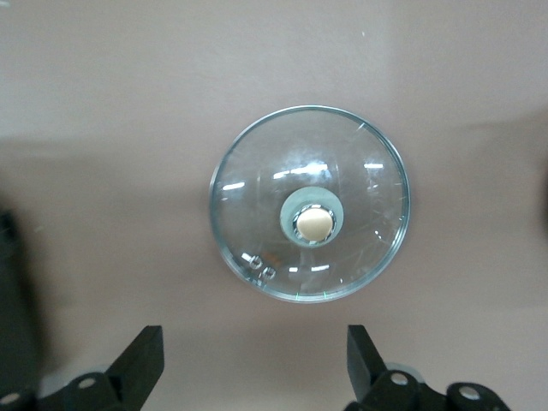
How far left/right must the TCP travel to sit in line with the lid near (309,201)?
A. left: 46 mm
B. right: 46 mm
B
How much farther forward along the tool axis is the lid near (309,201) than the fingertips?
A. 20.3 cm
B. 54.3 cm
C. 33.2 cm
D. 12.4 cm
A
